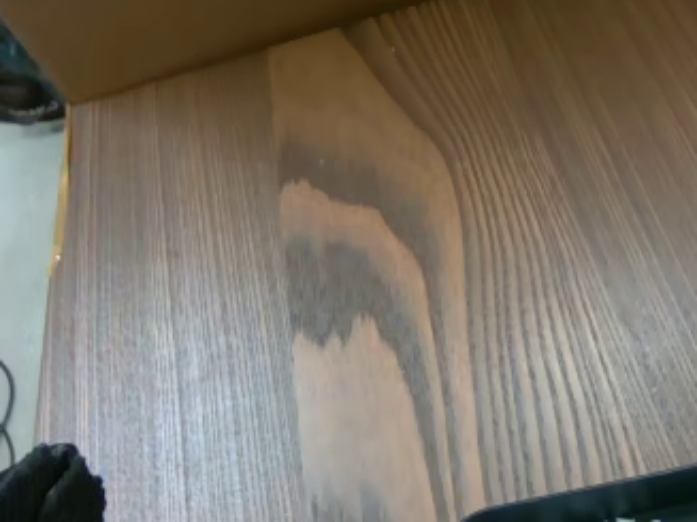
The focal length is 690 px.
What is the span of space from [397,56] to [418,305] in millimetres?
171

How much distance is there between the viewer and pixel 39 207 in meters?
1.555

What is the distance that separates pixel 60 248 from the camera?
1.436 feet

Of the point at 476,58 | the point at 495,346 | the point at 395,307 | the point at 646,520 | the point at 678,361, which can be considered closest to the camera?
the point at 646,520

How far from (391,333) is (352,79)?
0.564ft

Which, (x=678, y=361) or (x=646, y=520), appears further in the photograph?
(x=678, y=361)

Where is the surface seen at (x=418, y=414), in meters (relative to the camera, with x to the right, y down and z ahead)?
(0.034, 0.072, 0.325)

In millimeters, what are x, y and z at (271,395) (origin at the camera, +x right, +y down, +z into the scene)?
(-37, 66, 352)

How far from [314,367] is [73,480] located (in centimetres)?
25.8

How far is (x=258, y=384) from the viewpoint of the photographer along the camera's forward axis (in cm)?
35.7

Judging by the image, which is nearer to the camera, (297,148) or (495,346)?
(495,346)

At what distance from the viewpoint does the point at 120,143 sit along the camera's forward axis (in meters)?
0.464

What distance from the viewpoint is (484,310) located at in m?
0.337

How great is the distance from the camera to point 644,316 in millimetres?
312

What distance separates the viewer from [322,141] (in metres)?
0.416

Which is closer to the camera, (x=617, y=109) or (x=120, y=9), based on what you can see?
(x=617, y=109)

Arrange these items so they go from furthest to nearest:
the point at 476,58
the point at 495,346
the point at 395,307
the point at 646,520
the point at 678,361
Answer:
1. the point at 476,58
2. the point at 395,307
3. the point at 495,346
4. the point at 678,361
5. the point at 646,520

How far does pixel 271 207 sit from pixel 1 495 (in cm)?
32.8

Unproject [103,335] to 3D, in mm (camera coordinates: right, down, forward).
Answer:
(-133, 40, 399)

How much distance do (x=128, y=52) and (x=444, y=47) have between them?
202mm

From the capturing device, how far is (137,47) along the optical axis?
0.454 metres

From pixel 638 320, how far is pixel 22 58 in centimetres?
145.0

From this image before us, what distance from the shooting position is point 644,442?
0.288 m
